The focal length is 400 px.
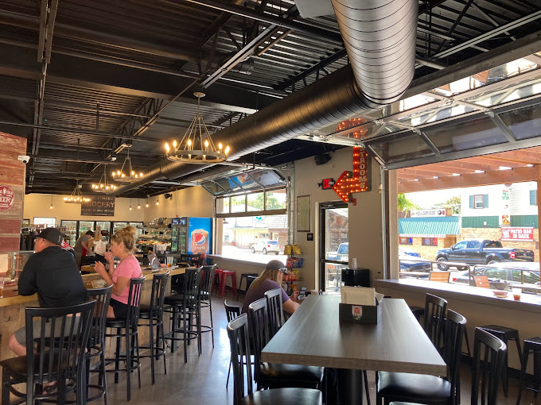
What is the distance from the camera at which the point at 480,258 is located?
26.3ft

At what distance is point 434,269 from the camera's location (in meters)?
7.62

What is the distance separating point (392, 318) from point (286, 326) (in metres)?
0.88

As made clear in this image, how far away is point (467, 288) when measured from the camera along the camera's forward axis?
5.77 metres

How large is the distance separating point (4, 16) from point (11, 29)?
0.41m

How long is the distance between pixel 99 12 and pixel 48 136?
6.29 m

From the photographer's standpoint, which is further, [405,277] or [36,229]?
[36,229]

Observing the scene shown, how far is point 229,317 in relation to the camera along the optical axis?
4.32 m

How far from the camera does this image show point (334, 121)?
4.25m

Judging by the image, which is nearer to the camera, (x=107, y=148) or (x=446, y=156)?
(x=446, y=156)

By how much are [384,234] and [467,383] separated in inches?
106

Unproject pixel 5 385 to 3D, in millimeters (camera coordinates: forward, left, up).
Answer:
(2885, 1901, -1314)

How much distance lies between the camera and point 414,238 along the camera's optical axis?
30.1 ft

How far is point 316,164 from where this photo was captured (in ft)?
28.4

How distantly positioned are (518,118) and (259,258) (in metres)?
7.87

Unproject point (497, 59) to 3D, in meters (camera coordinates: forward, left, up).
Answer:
(3.51, -1.98, 1.25)

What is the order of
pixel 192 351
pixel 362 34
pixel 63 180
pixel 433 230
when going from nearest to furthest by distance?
pixel 362 34 → pixel 192 351 → pixel 433 230 → pixel 63 180

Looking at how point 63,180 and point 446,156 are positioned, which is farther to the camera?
point 63,180

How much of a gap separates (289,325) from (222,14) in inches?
119

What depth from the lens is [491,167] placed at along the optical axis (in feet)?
22.6

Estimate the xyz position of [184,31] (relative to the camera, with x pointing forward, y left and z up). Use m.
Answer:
(4.37, 0.94, 1.86)

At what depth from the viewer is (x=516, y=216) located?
6879mm

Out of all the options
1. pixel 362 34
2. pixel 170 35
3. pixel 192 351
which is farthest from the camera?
pixel 192 351
